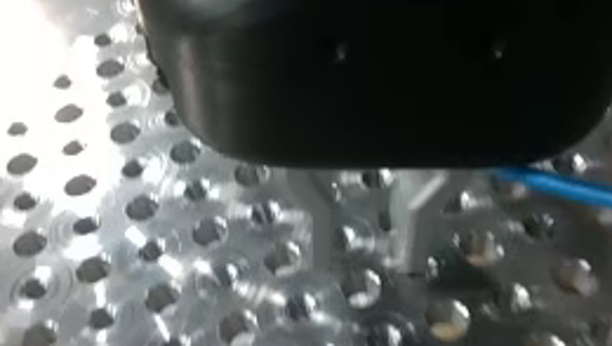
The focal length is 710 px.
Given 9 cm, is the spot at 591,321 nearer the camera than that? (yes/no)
No.
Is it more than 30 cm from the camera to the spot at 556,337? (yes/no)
No.
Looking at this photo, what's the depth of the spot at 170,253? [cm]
17.0 cm.
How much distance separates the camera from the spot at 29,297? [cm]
16.7 cm.
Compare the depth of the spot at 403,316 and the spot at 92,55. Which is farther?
The spot at 92,55.
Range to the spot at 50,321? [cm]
16.2 cm.
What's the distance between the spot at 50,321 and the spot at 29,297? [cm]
0.9 cm.
